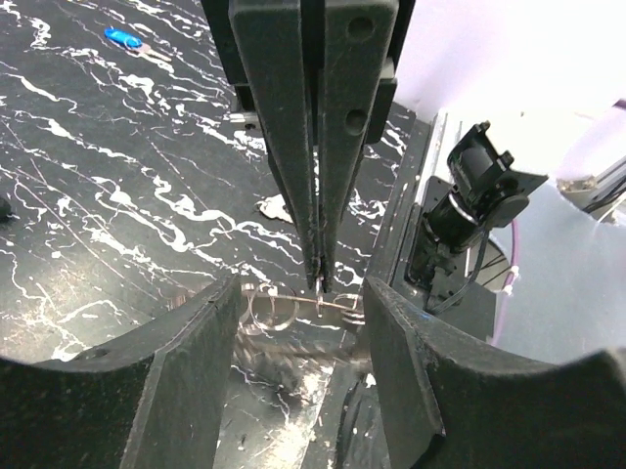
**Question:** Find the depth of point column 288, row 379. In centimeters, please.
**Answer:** 32.4 centimeters.

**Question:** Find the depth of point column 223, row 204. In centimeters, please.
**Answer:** 40.8 centimeters.

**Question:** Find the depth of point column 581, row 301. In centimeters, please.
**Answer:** 50.8 centimeters.

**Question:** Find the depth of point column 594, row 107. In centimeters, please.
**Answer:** 31.6 centimeters.

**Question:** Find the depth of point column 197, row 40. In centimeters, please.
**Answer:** 57.0 centimeters.

